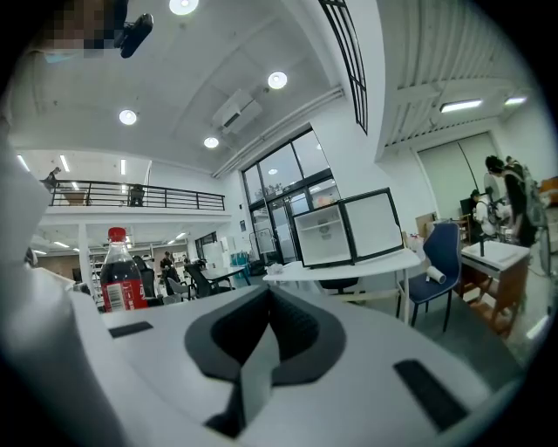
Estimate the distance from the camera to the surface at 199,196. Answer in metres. approx. 4.83 m
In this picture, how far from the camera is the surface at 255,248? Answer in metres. approx. 5.06 m
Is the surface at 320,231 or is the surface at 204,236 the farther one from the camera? the surface at 204,236
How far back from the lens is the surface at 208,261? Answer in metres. approx. 5.67 m
